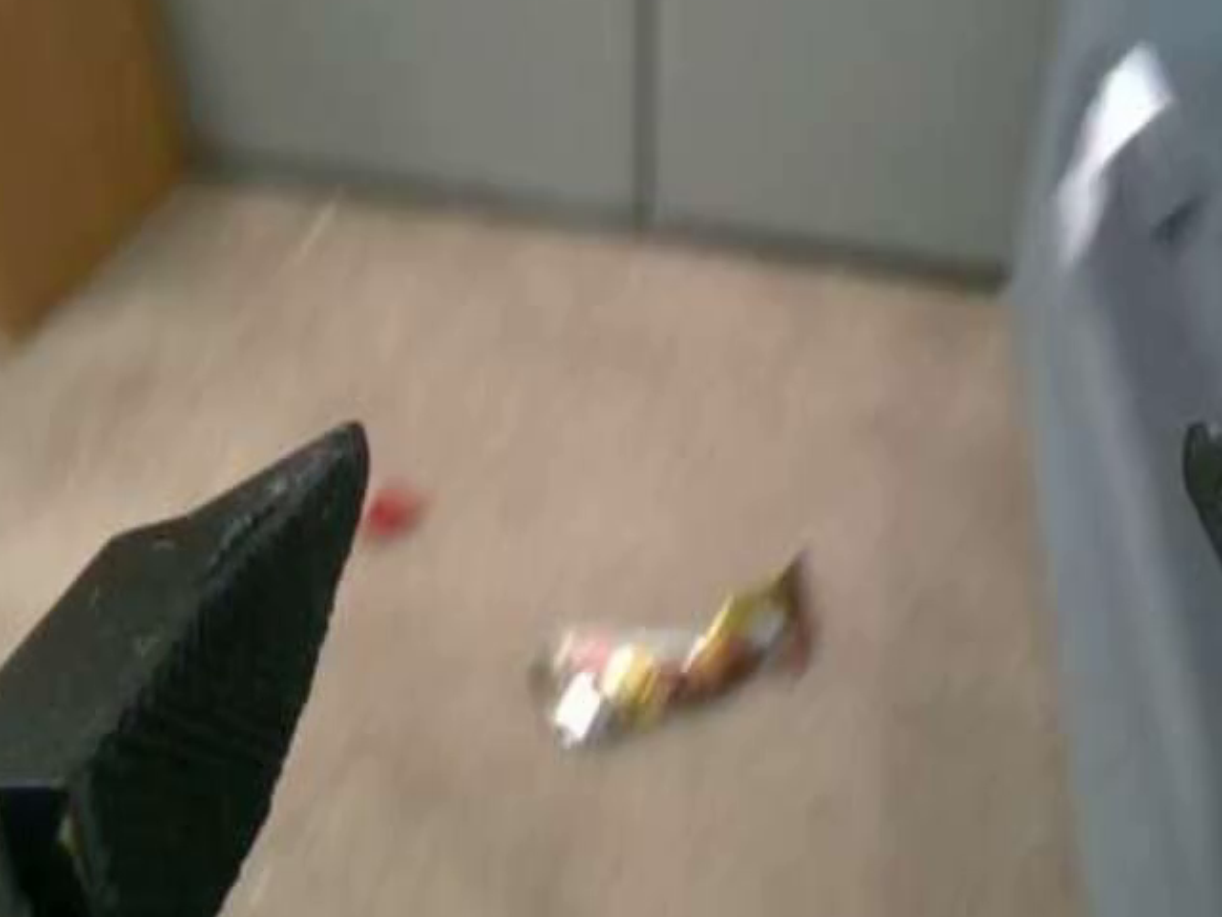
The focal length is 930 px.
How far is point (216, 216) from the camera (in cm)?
112.2
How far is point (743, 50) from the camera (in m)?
1.038
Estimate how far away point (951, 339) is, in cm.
103.1
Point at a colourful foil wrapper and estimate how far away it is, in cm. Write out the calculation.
Location: (611, 679)
Edge pixels: (541, 697), (810, 616)
Size in pixels = sqrt((810 - 541)^2 + (697 - 616)^2) = 281 px
Real size: about 21.6 cm
Distance = focal length * real size / size in pixels = 930 * 21.6 / 281 = 71.5 cm
